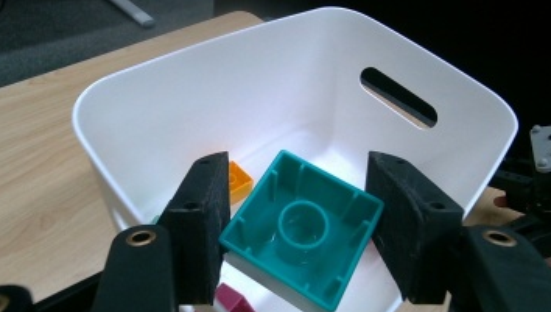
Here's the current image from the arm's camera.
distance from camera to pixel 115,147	211 mm
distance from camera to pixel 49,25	1434 mm
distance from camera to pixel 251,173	338 mm
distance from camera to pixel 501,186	344 mm
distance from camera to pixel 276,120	360 mm
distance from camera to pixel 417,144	318 mm
